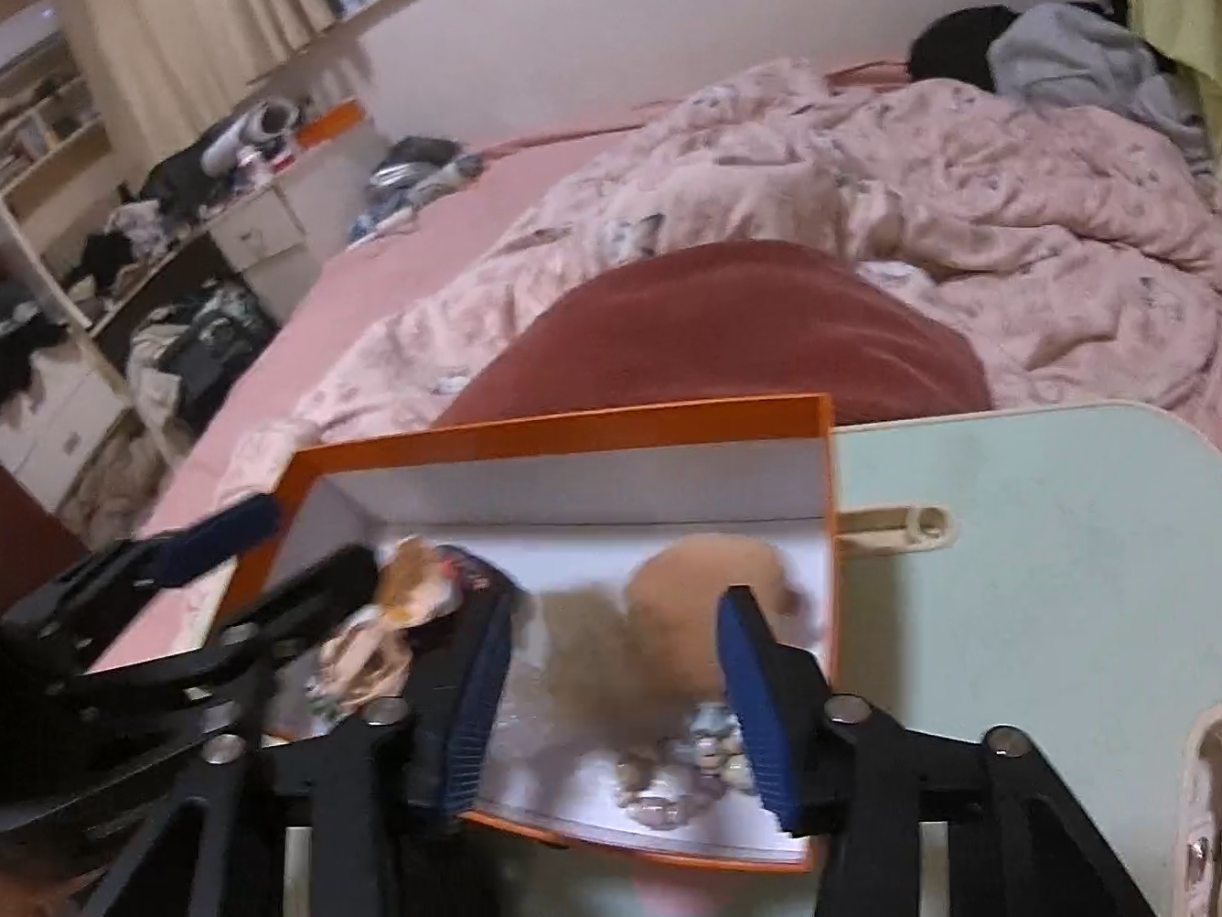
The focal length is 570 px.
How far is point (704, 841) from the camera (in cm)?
14.6
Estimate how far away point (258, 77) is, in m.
1.068
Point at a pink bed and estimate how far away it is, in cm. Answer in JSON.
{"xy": [980, 220], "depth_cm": 51.2}
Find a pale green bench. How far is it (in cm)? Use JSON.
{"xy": [1071, 567], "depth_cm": 15.6}
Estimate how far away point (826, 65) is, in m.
0.944
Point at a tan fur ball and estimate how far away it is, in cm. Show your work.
Pixel: (696, 613)
Edge pixels: (646, 669), (761, 541)
Apparent size = √((761 − 646)² + (669 − 541)²) = 172 px
Real size ≈ 5.7 cm
Distance from the camera = focal length × real size ÷ apparent size = 570 × 5.7 ÷ 172 = 18.9 cm
